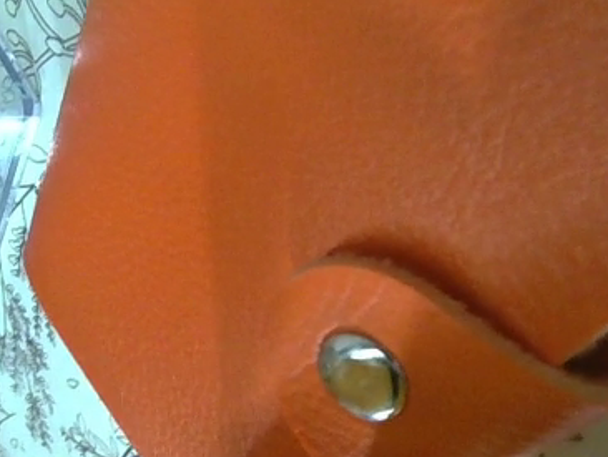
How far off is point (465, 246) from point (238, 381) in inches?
1.39

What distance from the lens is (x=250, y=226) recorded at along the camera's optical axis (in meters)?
0.07

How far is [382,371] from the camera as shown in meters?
0.06

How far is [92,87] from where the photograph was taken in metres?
0.08

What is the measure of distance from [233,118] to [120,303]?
0.04 m

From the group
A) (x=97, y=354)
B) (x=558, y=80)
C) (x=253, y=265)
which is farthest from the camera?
(x=97, y=354)

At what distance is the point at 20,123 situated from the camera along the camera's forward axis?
13.2 cm

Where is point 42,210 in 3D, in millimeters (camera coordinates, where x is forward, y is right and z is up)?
(100, -41, 3)

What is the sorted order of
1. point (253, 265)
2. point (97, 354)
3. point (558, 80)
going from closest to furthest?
1. point (558, 80)
2. point (253, 265)
3. point (97, 354)

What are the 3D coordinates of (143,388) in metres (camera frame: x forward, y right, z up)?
(0.093, -0.024, -0.024)

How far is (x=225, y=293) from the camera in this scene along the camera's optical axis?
0.252ft

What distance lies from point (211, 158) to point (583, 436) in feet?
0.17

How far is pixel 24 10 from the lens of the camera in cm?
12.3

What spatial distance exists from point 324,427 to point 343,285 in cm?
1.6

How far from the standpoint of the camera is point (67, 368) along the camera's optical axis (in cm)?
15.1

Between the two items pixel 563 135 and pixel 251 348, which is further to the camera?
pixel 251 348

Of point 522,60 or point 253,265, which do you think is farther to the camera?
point 253,265

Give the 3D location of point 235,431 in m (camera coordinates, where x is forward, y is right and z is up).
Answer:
(0.079, -0.009, -0.025)

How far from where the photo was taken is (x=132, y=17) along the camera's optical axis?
0.08 metres

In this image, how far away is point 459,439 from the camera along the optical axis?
56 millimetres

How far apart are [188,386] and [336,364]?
3.1 centimetres

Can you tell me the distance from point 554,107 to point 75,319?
78mm

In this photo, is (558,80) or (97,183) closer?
(558,80)
